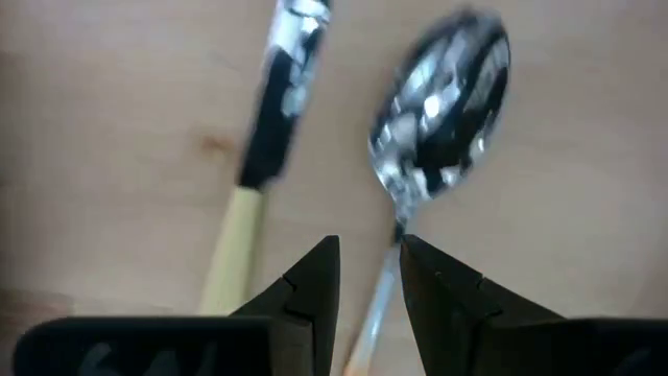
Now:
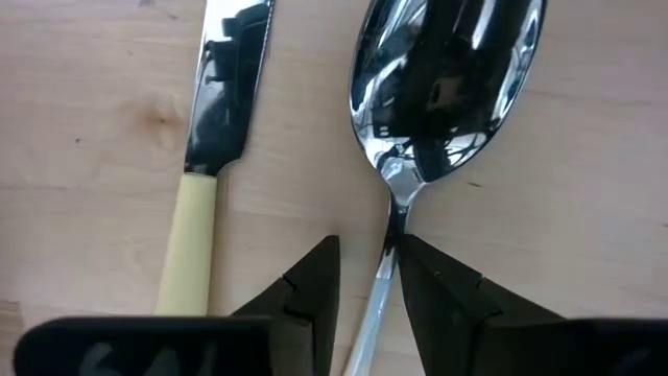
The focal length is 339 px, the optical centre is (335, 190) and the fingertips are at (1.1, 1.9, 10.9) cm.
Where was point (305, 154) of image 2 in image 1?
[328, 178]
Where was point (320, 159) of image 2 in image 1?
[340, 182]
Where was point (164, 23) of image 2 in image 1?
[228, 72]
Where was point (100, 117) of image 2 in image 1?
[169, 140]
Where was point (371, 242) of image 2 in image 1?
[376, 248]
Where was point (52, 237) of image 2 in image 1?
[113, 238]
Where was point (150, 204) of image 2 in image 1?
[203, 211]
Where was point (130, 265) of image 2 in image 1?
[185, 265]
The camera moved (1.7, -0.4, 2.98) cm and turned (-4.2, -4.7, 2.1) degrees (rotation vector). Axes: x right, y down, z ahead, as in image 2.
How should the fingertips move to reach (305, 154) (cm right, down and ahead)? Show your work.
Match in image 1: (328, 178)
Lens distortion: small
With the camera's turn undone = (328, 178) rotated by (4.2, 4.7, -2.1) degrees = (355, 153)
Shift in x = 355 - 305 = 50 px
Pixels from centre = 355 - 335 = 20 px
Depth = (focal length * move right - pixels from centre * move ahead) / shift = (339 * 1.7 - 20 * 2.98) / 50 = (576.3 - 59.6) / 50 = 516.7 / 50 = 10.3 cm
Right of the camera = (x - centre x) * depth / focal length = (305 - 335) * 10.3 / 339 = -0.9 cm
Down from the camera = (y - centre y) * depth / focal length = (154 - 190) * 10.3 / 339 = -1.1 cm
Offset = (right, down, depth) - fingertips = (-0.9, -1.1, 10.3) - (1.1, 1.9, 10.9) = (-2.0, -3.0, -0.6) cm
Between the fingers? no
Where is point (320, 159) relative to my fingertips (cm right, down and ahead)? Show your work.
Match in image 1: (340, 182)
Lens distortion: small
With the camera's turn undone = (340, 182) rotated by (4.2, 4.7, -2.1) degrees = (367, 156)
Shift in x = 367 - 320 = 47 px
Pixels from centre = 367 - 335 = 32 px
Depth = (focal length * move right - pixels from centre * move ahead) / shift = (339 * 1.7 - 32 * 2.98) / 47 = (576.3 - 95.36) / 47 = 480.94 / 47 = 10.2 cm
Right of the camera = (x - centre x) * depth / focal length = (320 - 335) * 10.2 / 339 = -0.5 cm
Down from the camera = (y - centre y) * depth / focal length = (159 - 190) * 10.2 / 339 = -0.9 cm
Offset = (right, down, depth) - fingertips = (-0.5, -0.9, 10.2) - (1.1, 1.9, 10.9) = (-1.6, -2.8, -0.7) cm
Between the fingers? no
